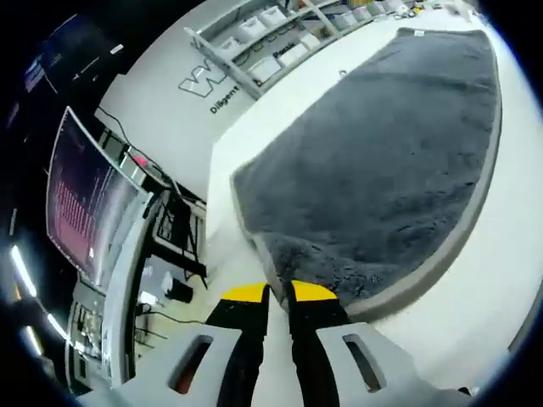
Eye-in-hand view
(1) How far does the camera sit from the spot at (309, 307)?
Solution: roughly 77 millimetres
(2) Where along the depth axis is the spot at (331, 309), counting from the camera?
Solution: roughly 74 millimetres
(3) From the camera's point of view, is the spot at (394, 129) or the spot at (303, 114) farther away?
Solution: the spot at (303, 114)
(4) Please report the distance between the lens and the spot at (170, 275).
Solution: roughly 1693 millimetres
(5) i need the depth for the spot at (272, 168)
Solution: roughly 274 millimetres
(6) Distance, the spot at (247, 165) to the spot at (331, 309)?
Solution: roughly 303 millimetres
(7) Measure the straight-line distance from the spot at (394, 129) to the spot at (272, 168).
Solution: roughly 182 millimetres
